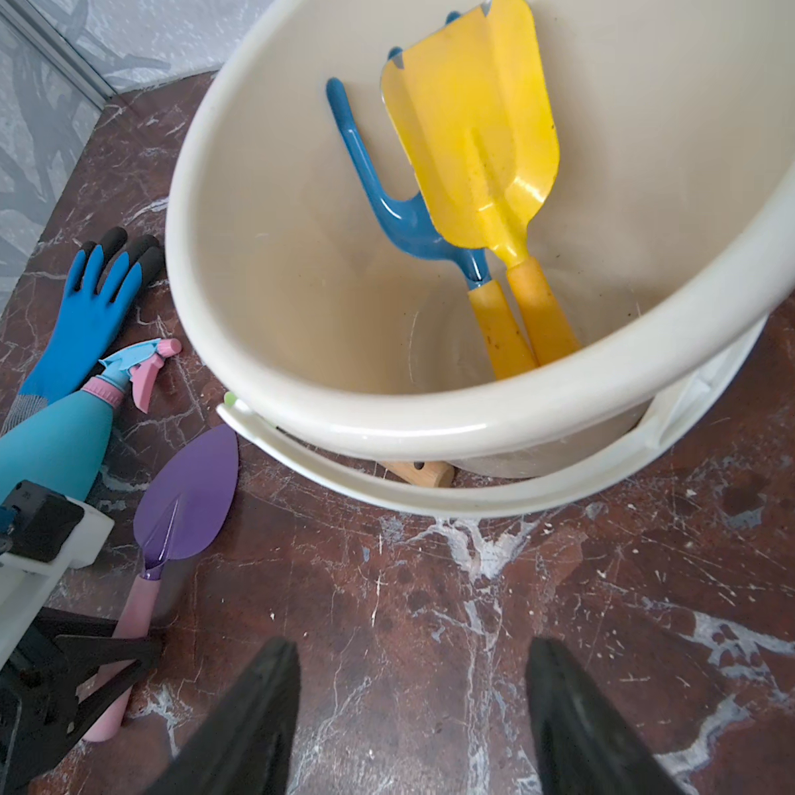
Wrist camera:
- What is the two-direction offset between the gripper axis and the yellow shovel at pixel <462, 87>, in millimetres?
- 21 mm right and 115 mm up
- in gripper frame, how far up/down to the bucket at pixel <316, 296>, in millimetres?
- 31 mm up
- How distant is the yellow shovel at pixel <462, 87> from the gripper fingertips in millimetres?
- 209 mm
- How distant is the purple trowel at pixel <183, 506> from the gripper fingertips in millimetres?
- 290 mm
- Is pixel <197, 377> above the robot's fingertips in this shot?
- yes
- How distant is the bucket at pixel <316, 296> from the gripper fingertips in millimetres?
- 171 mm
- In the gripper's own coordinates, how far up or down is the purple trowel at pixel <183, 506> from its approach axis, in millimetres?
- 125 mm down
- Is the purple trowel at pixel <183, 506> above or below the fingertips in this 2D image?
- above
